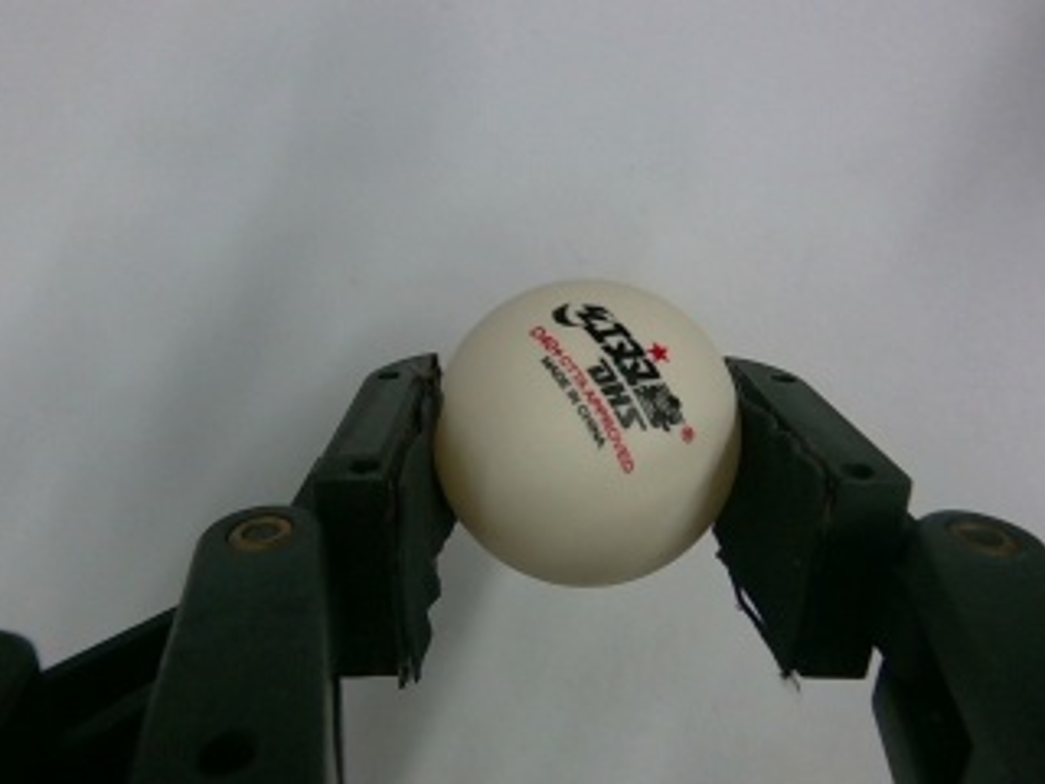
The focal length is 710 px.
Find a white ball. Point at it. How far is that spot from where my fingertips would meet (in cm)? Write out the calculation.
Where the fingertips would meet: pixel (576, 433), depth ≈ 11.2 cm
White ball: pixel (586, 429), depth ≈ 6.9 cm
Ahead = object depth - fingertip depth = 6.9 - 11.2 = -4.3 cm
Right of the fingertips ≈ -0.3 cm
Down from the fingertips ≈ -0.3 cm
Total distance = √(ahead² + right² + down²) = √((-4.3)² + (-0.3)² + (-0.3)²) = 4.3 cm
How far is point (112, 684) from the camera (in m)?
0.066
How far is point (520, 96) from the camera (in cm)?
17.4
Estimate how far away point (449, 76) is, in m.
0.173
